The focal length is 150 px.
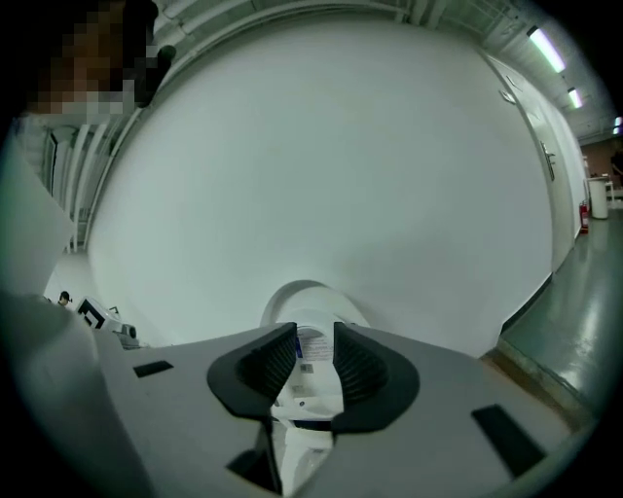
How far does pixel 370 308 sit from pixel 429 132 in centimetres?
71.0

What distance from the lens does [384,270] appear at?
0.458m

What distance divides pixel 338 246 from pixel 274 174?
337 millimetres

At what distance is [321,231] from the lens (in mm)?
469

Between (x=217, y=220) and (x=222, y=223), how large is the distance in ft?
0.098

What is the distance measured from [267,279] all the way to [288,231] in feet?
0.603

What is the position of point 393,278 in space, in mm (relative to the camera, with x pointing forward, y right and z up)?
(457, 268, -94)

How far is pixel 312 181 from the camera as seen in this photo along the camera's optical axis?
46.2 cm

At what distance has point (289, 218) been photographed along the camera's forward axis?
0.480 meters

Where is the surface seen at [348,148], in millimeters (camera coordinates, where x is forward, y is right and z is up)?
(438, 116, 351)

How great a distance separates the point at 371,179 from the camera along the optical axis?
17.30 inches

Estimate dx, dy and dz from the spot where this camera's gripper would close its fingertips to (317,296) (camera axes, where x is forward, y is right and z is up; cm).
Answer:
(34.2, 1.9, -9.0)

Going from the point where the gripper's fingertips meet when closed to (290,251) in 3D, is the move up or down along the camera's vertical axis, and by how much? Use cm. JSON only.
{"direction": "up", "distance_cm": 5.0}

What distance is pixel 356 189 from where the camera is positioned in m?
0.448

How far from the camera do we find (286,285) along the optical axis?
0.443 metres

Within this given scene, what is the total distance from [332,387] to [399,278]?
0.453m

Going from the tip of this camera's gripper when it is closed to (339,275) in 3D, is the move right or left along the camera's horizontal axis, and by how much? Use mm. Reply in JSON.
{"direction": "right", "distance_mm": 88}

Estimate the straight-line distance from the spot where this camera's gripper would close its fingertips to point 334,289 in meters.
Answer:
0.347

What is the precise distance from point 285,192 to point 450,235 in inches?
24.14

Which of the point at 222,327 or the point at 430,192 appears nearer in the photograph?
the point at 430,192

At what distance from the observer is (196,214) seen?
536 millimetres

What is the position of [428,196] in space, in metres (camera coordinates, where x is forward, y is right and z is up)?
(0.420, 0.400, 0.188)

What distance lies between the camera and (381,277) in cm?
46.0

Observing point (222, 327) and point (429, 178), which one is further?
point (222, 327)
